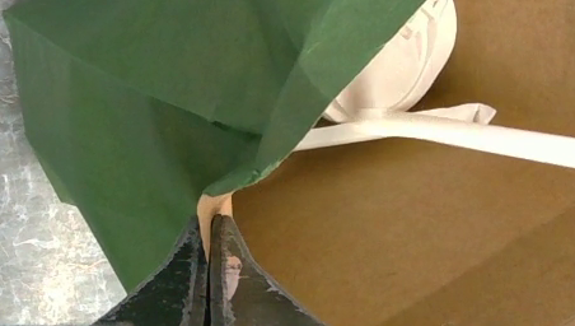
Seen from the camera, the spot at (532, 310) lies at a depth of 20 centimetres.
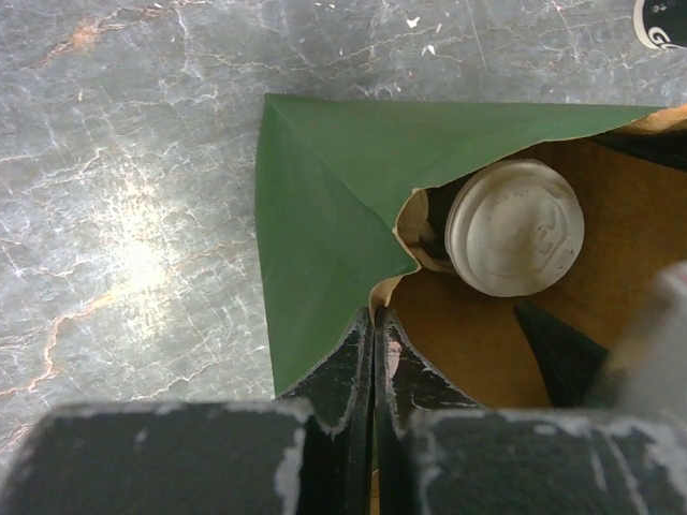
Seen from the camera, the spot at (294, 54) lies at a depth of 35 centimetres.
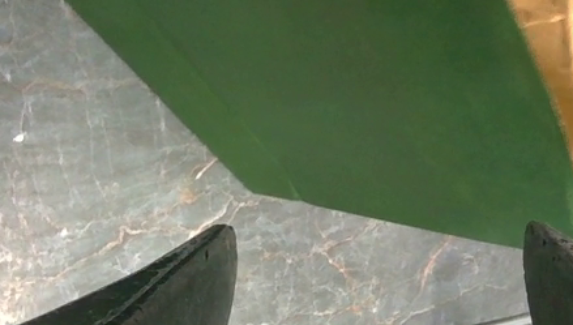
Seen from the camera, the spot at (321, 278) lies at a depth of 48 centimetres.
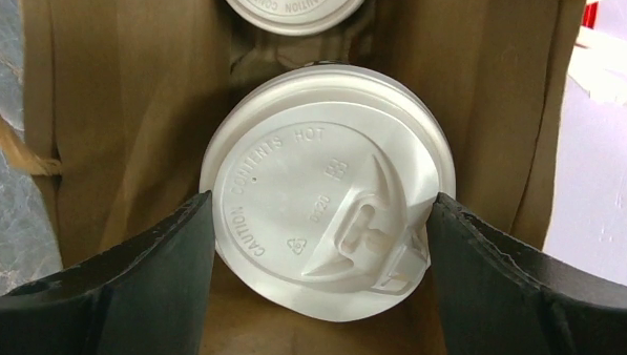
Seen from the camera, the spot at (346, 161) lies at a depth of 14 centimetres.
